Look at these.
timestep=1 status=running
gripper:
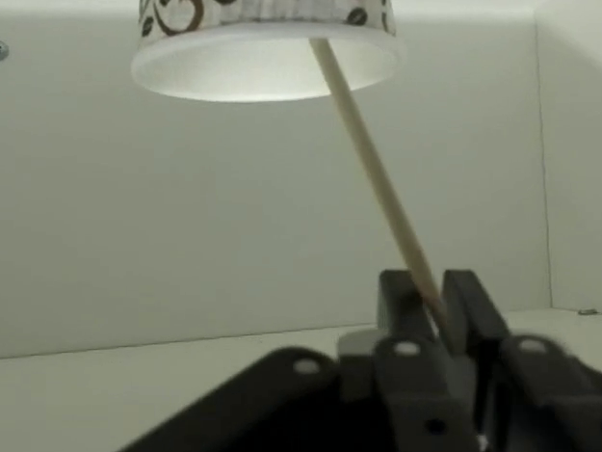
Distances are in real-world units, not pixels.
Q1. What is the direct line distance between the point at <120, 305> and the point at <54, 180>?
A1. 0.093 metres.

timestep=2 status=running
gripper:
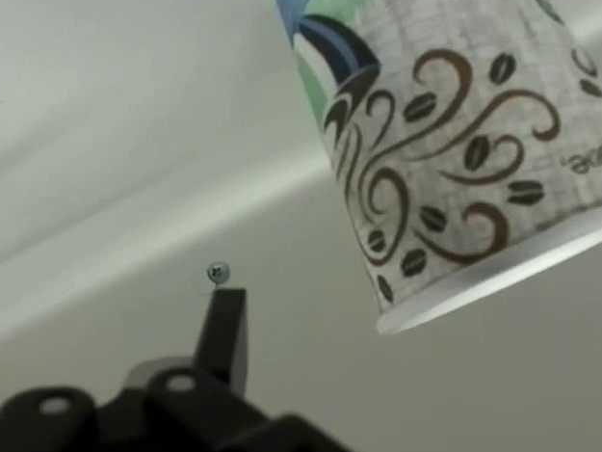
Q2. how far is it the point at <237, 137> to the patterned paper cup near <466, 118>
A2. 0.184 metres.

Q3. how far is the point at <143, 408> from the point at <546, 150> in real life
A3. 0.102 metres.

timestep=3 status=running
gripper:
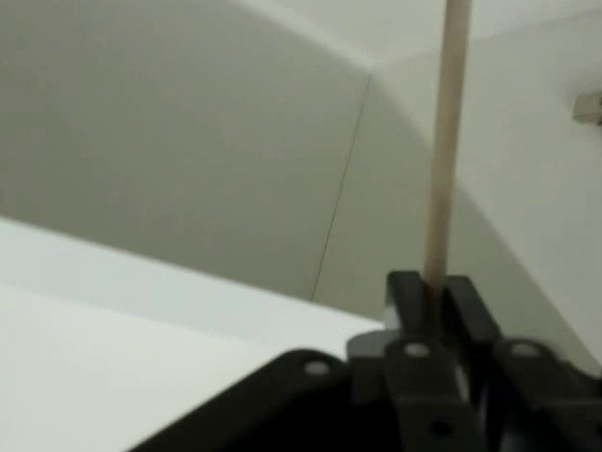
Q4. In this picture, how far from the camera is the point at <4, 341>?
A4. 0.465 metres.

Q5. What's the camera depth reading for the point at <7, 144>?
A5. 0.483 metres.

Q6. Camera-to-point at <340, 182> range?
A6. 0.639 metres.

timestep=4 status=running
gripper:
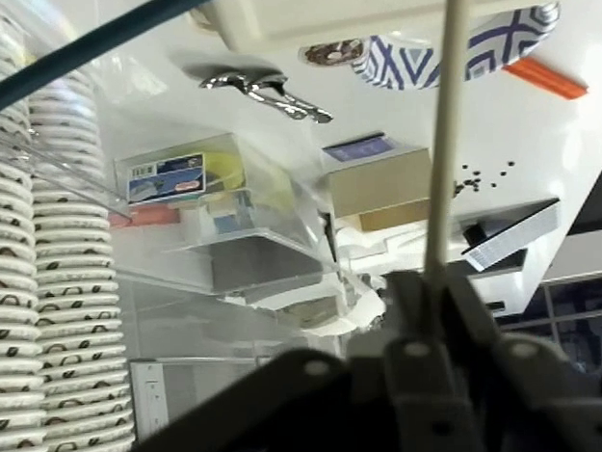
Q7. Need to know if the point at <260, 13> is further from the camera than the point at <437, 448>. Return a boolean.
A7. True

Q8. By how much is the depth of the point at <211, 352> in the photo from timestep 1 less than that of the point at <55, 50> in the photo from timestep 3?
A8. 0.073 metres.

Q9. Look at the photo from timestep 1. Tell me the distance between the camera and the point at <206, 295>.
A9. 0.485 metres.

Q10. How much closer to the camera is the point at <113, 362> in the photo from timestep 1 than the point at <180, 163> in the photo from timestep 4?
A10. 0.297 metres.

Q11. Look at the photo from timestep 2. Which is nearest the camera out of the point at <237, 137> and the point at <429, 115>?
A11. The point at <429, 115>.

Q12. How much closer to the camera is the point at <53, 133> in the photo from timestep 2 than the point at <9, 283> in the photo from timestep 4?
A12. 0.130 metres.

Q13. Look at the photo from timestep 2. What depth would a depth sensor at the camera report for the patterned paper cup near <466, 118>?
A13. 0.162 metres.

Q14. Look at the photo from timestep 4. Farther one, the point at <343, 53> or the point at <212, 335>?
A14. The point at <212, 335>.

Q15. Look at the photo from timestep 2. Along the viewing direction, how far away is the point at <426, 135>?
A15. 0.166 metres.

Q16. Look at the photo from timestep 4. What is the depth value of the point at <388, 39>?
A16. 0.514 metres.

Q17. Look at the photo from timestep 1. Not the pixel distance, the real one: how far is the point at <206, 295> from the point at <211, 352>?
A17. 0.067 metres.

